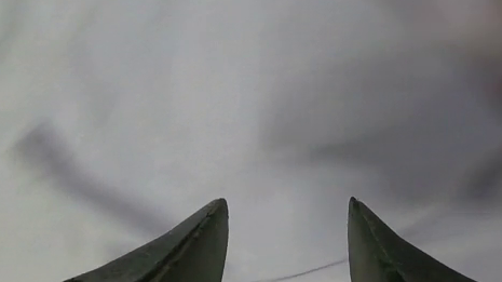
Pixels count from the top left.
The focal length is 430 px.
how far sideways is the cloth seen at (159, 57) from the tool tip -> left by 59 mm
distance camera the cloth seen at (159, 57) -> about 190 mm
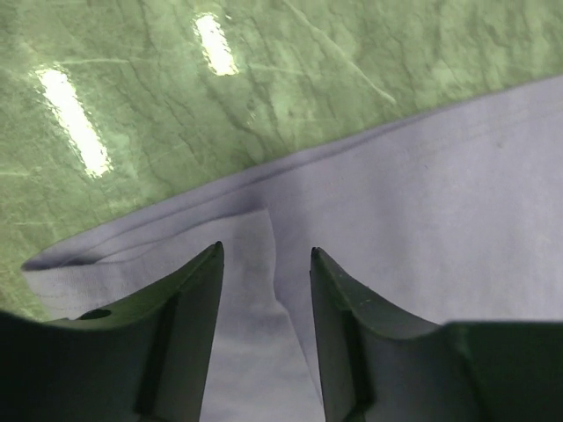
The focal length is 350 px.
how far sideways is the cloth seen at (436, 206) from the tool tip -> right by 96 mm
distance camera the cloth -> about 200 mm
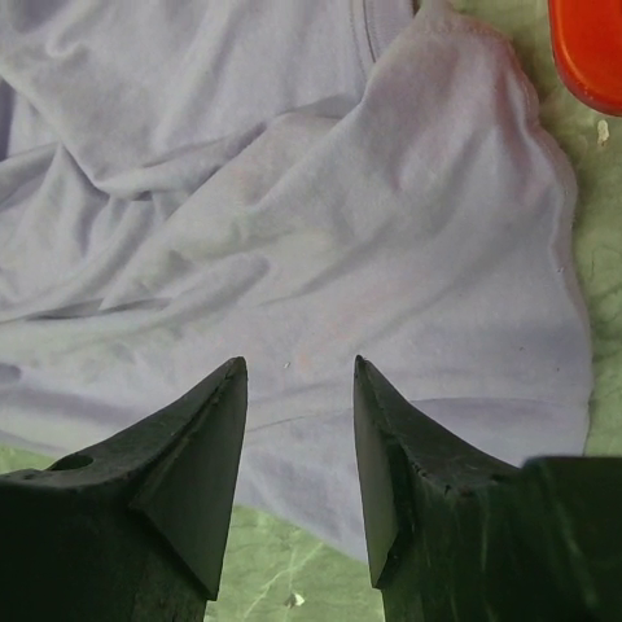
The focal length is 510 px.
how far sideways is the cloth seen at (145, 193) from the tool tip -> left by 82 mm
distance camera the cloth -> about 256 mm
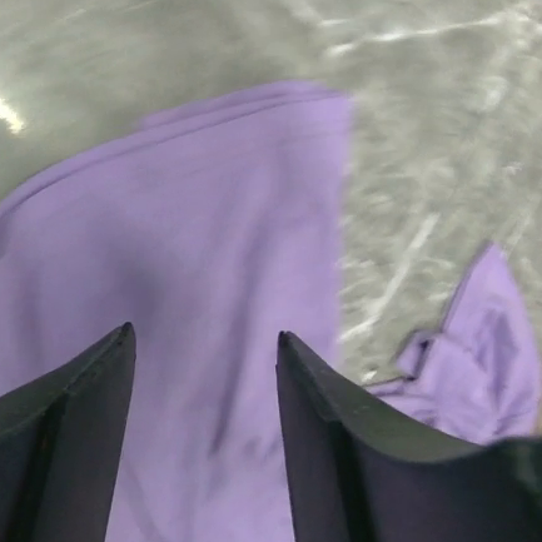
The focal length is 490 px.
how far sideways is the cloth seen at (472, 382) from the tool tip -> right by 197 mm
distance camera the cloth seen at (472, 382) -> about 379 mm
